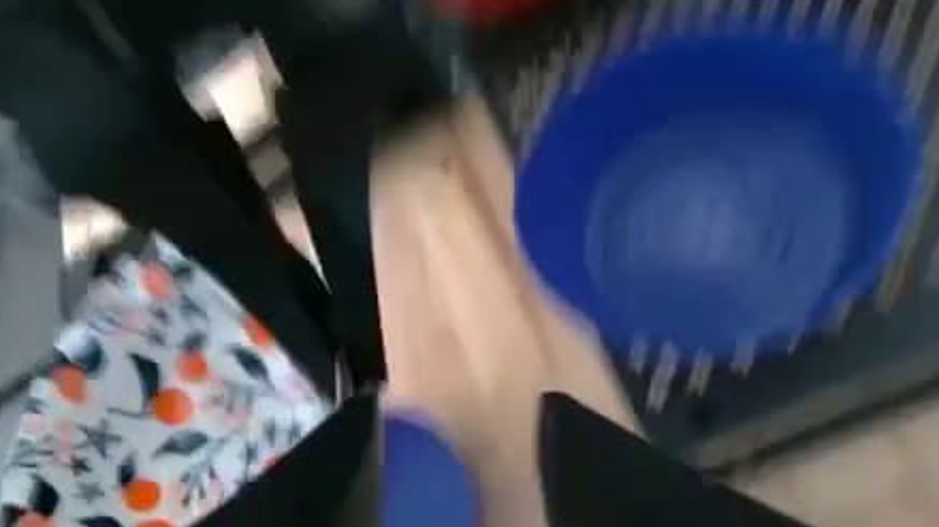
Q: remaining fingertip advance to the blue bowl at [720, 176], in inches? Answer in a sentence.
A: The axial distance from the jaws to the blue bowl at [720, 176] is 6.5 in.
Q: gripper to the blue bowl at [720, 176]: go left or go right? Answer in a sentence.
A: The side of the gripper that the blue bowl at [720, 176] is on is the right.
